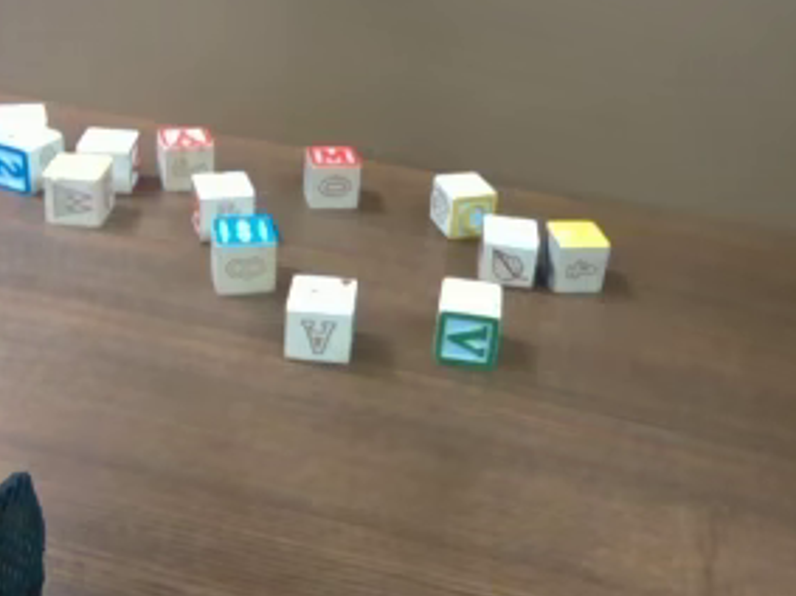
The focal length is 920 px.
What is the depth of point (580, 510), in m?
0.368
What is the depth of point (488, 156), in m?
0.645
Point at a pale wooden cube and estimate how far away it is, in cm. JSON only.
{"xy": [77, 175], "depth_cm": 50.5}
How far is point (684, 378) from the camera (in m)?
0.463
